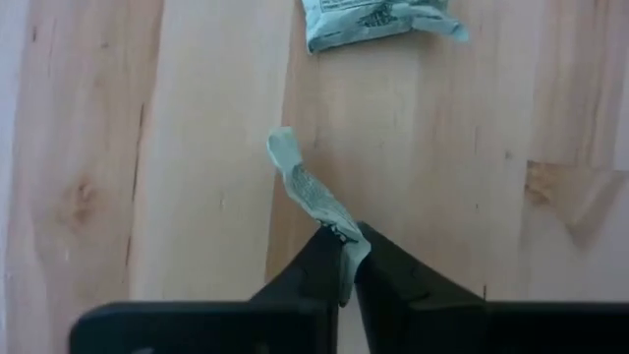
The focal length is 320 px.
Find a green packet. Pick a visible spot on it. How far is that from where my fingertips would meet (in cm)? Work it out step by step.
Where the fingertips would meet: pixel (346, 235), depth ≈ 11.0 cm
Green packet: pixel (344, 21), depth ≈ 10.1 cm
Forward = object depth − fingertip depth = 10.1 − 11.0 = -0.9 cm
Right of the fingertips ≈ -0.1 cm
Down from the fingertips ≈ -7.0 cm
Total distance = √(forward² + right² + down²) = √((-0.9)² + (-0.1)² + (-7.0)²) = 7.1 cm
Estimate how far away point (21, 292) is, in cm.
10.3
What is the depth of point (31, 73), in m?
0.103
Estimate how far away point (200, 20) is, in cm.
10.6
